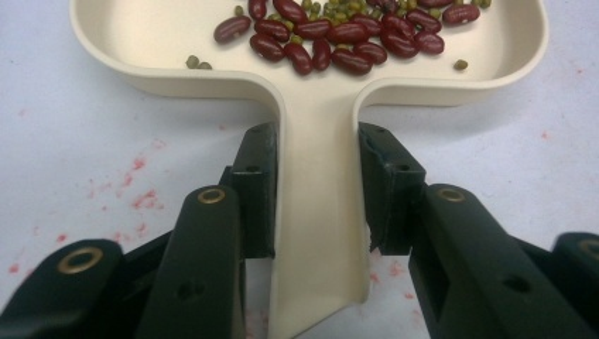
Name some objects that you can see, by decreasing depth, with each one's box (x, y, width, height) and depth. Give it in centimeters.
- red kidney bean: [405, 10, 37, 22], 13.0 cm
- red kidney bean: [442, 4, 38, 21], 13.0 cm
- red kidney bean: [381, 14, 36, 26], 12.7 cm
- red kidney bean: [350, 13, 33, 24], 12.7 cm
- red kidney bean: [414, 31, 31, 24], 12.6 cm
- red kidney bean: [380, 30, 38, 29], 12.6 cm
- red kidney bean: [213, 16, 38, 28], 12.5 cm
- red kidney bean: [353, 41, 34, 24], 12.5 cm
- red kidney bean: [254, 20, 37, 22], 12.5 cm
- red kidney bean: [294, 18, 38, 22], 12.4 cm
- red kidney bean: [326, 21, 43, 23], 12.4 cm
- red kidney bean: [312, 38, 19, 33], 12.3 cm
- red kidney bean: [250, 32, 35, 30], 12.3 cm
- red kidney bean: [331, 48, 42, 27], 12.2 cm
- red kidney bean: [284, 42, 28, 33], 12.2 cm

